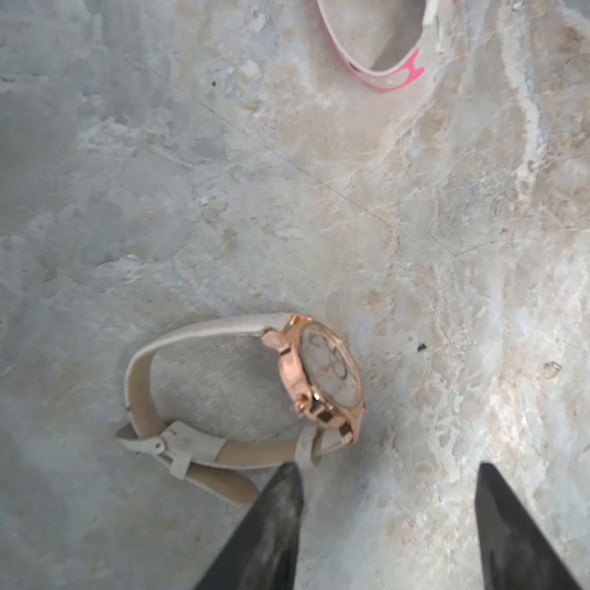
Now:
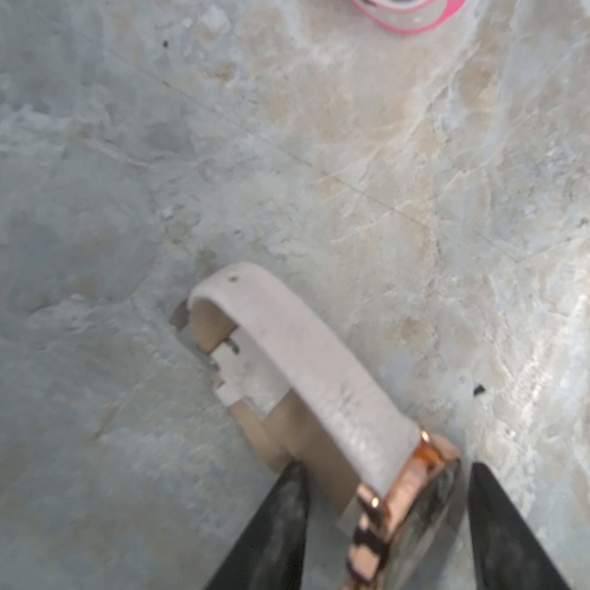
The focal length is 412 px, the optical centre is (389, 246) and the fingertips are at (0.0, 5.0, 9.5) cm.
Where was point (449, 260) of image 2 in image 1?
[405, 250]
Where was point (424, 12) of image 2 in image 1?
[393, 77]
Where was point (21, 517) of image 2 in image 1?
[72, 418]
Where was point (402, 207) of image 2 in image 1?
[373, 210]
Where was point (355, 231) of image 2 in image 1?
[338, 224]
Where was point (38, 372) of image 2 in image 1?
[97, 309]
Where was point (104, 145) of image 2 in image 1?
[163, 149]
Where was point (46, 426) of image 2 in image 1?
[99, 350]
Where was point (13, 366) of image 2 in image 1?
[79, 303]
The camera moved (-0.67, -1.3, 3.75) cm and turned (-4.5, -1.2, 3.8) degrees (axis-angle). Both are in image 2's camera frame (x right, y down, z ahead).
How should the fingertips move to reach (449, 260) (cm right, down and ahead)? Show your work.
Match in image 1: (405, 250)
Lens distortion: small
Corrected for the turn = (405, 250) rotated by (4.5, 1.2, -3.8) degrees = (413, 216)
Disparity in y = 216 − 260 = -44 px
Pixels from centre = 216 − 246 = -30 px
Depth = (focal length × move down − pixels from centre × move ahead) ÷ disparity = (412 × (-1.3) − (-30) × 3.75) ÷ (-44) = (-535.6 − (-112.5)) ÷ (-44) = -423.1 ÷ (-44) = 9.6 cm
Right of the camera = (x − centre x) × depth ÷ focal length = (449 − 389) × 9.6 ÷ 412 = 1.4 cm
Down from the camera = (y − centre y) × depth ÷ focal length = (260 − 246) × 9.6 ÷ 412 = 0.3 cm
From the fingertips = (right, down, depth) − fingertips = (1.4, 0.3, 9.6) − (0.0, 5.0, 9.5) = (1.4, -4.7, 0.1) cm
Is that point where the fingertips would close? no
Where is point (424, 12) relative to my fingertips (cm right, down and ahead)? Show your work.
Match in image 1: (393, 77)
Lens distortion: small
Corrected for the turn = (393, 77) rotated by (4.5, 1.2, -3.8) degrees = (389, 38)
Disparity in x = 389 − 424 = -35 px
Pixels from centre = 389 − 389 = 0 px
Depth = (focal length × move right − pixels from centre × move ahead) ÷ disparity = (412 × (-0.67) − 0 × 3.75) ÷ (-35) = (-276.04 − 0) ÷ (-35) = -276.04 ÷ (-35) = 7.9 cm
Right of the camera ≈ 0.7 cm
Down from the camera ≈ -4.2 cm
From the fingertips = (right, down, depth) − fingertips = (0.7, -4.2, 7.9) − (0.0, 5.0, 9.5) = (0.7, -9.2, -1.6) cm
Is that point where the fingertips would close? no
